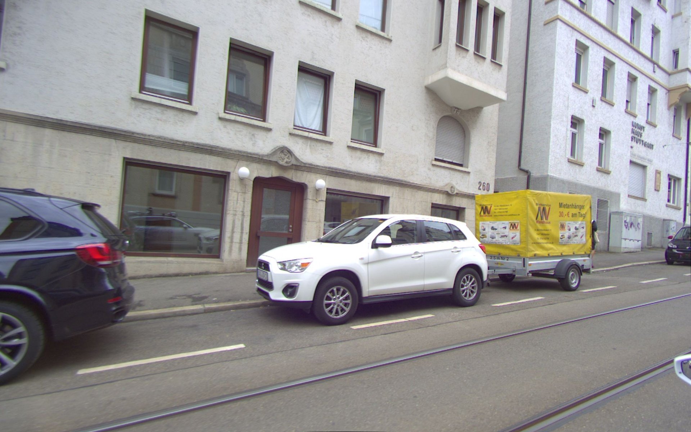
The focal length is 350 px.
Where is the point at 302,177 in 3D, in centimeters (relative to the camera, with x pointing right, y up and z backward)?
(-115, 100, -901)

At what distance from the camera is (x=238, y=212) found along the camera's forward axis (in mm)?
8162

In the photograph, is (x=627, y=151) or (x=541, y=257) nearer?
(x=541, y=257)

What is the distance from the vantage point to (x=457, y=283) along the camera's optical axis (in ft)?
20.7

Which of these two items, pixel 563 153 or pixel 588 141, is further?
pixel 588 141

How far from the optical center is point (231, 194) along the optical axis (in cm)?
814

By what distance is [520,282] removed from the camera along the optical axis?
8.83 meters

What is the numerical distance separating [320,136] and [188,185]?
5.44 meters

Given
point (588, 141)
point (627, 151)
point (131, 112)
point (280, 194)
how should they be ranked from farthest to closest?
point (627, 151) > point (588, 141) > point (280, 194) > point (131, 112)

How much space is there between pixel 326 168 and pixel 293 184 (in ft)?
3.13

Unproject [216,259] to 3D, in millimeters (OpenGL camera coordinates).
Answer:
(-2974, -888, -7995)

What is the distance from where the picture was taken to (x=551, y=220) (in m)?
8.07

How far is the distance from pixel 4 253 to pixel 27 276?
0.28 m

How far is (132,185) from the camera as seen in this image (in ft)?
34.7

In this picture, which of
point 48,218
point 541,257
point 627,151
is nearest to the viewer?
point 48,218

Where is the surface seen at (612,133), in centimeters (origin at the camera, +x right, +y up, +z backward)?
(1288, 399, -1723)

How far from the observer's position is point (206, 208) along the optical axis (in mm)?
12172

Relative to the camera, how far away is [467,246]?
21.2 ft

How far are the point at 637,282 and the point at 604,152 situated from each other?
10.9 meters

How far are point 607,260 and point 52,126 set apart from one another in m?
16.8

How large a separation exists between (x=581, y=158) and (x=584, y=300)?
38.2ft

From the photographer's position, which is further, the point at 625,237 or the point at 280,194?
the point at 625,237

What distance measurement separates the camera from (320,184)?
29.8ft
